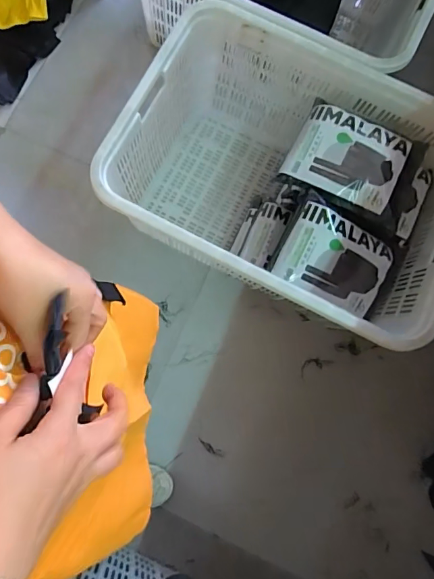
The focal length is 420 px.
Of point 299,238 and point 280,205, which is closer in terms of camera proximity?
point 299,238

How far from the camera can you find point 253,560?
113.8cm

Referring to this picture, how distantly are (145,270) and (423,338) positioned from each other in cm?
71.7

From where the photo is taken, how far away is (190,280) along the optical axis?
48.54 inches

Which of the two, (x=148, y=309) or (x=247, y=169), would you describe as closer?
(x=148, y=309)

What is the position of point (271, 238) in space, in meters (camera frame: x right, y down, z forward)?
(0.144, -0.143, 1.147)

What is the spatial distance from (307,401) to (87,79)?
1196 millimetres

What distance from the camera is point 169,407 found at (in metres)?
1.193

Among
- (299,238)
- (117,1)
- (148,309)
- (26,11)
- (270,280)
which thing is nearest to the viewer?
(148,309)

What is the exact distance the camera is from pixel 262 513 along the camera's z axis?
118.9 centimetres

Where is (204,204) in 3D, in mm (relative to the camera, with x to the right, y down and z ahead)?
(-42, -264, 1275)

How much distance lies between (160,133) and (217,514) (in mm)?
1036

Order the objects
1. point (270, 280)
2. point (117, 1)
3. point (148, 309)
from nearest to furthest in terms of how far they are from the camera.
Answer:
1. point (148, 309)
2. point (270, 280)
3. point (117, 1)

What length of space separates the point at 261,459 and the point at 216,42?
1116 mm

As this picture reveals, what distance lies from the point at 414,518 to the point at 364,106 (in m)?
1.088

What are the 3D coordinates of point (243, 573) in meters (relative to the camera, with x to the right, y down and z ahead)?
(0.059, 0.699, 1.144)

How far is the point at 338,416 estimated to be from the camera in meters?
1.267

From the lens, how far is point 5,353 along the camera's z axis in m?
0.302

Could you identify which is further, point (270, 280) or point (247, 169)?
point (247, 169)

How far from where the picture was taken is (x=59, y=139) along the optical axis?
125.4 cm

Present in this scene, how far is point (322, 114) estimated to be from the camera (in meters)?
1.034

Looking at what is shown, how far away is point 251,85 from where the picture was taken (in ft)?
3.813

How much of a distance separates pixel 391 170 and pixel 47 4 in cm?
110.2
